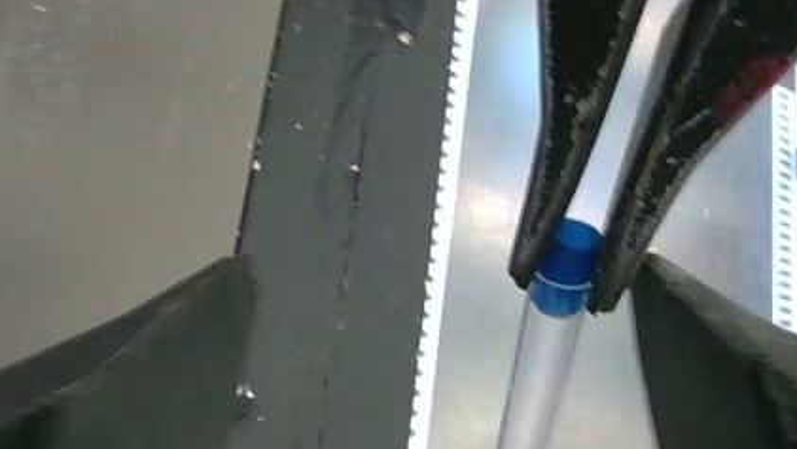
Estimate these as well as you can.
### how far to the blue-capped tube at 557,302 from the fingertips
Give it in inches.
1.0 in.

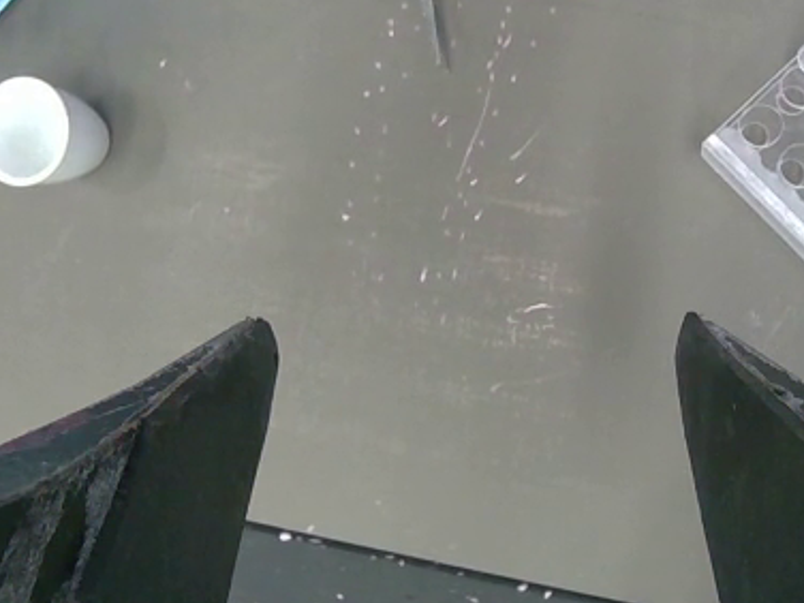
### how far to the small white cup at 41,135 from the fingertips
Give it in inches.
10.9 in.

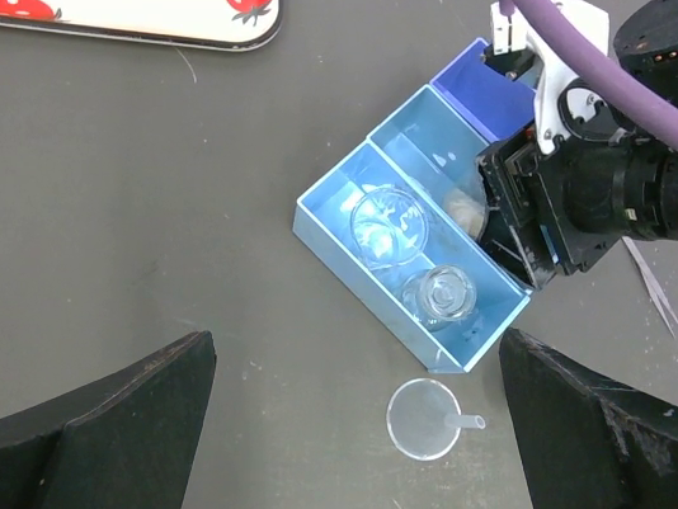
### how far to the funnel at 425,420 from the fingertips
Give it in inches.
10.9 in.

